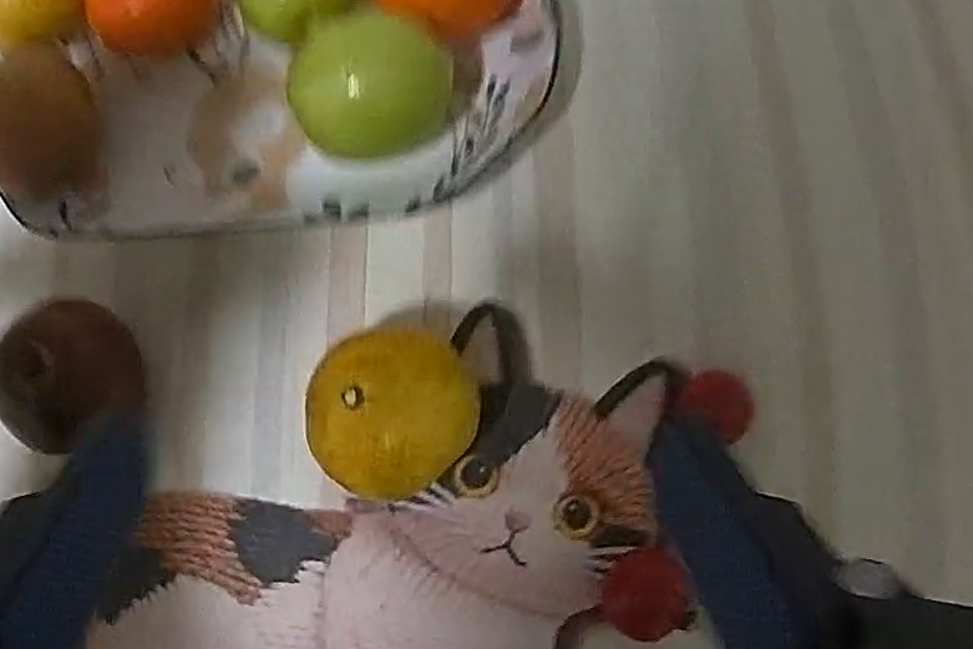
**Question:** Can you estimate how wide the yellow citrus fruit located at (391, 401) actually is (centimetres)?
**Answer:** 5.6 cm

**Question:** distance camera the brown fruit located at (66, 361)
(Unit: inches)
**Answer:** 10.4 in

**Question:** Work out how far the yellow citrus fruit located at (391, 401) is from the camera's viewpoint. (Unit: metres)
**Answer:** 0.226 m

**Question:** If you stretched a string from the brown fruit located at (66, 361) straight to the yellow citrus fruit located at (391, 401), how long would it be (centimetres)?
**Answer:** 12.6 cm

